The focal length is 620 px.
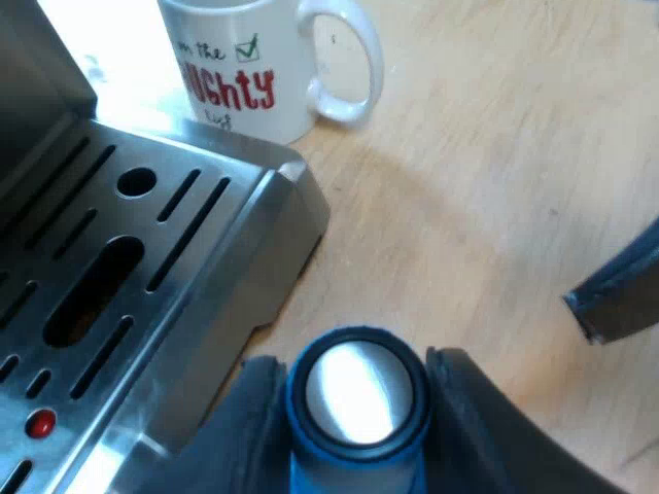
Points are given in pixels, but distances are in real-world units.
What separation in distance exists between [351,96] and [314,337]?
17.8 centimetres

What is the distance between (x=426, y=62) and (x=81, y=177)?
23.7 centimetres

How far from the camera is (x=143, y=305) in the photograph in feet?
0.814

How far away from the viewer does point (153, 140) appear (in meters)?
0.306

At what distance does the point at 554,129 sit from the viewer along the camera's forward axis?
371 mm

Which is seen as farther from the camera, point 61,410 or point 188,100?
point 188,100

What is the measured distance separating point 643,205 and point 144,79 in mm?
320

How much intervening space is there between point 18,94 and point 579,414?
28.7 centimetres

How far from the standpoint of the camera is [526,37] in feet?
1.394

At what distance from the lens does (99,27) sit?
1.526ft

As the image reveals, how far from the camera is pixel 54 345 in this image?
0.244m

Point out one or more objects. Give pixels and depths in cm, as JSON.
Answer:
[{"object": "white mug", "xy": [253, 63], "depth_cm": 32.6}, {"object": "blue tamper", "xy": [350, 396], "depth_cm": 10.4}, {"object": "bare wooden table", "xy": [494, 185], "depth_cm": 34.9}]

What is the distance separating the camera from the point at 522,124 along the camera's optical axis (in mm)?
376

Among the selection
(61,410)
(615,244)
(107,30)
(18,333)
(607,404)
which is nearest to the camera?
(61,410)

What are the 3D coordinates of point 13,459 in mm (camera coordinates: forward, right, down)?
(215, -111, 67)

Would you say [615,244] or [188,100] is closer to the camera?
[615,244]

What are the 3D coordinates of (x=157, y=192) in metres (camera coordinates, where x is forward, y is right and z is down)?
(0.285, -0.082, -0.032)

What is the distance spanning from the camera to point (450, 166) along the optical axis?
1.180ft
